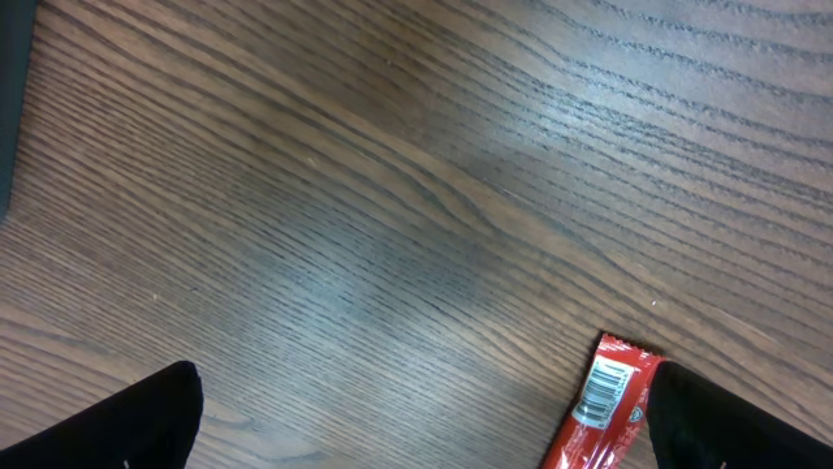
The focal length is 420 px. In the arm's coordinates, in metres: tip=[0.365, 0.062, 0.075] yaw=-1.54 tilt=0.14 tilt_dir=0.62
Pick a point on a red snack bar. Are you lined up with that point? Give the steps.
Red snack bar: pixel (596, 434)
Spot straight below the gripper: (432, 252)
Error right in the image: about 0.078 m
Error up in the image: about -0.089 m
Image right, in the arm's axes = (cos(yaw), sin(yaw)) = (cos(-1.54), sin(-1.54)) = (0.031, -1.000)
Image up, in the arm's axes = (-sin(yaw), cos(yaw)) = (1.000, 0.031)
Move = error right * image right + error up * image up = 0.078 * (0.031, -1.000) + (-0.089) * (1.000, 0.031) = (-0.087, -0.081) m
Target = tip + move = (0.365, 0.062) + (-0.087, -0.081) = (0.278, -0.019) m
Distance to move = sqrt((-0.087)^2 + (-0.081)^2) = 0.119 m
Lined up (within 0.02 m)? 0.119 >= 0.02, so no
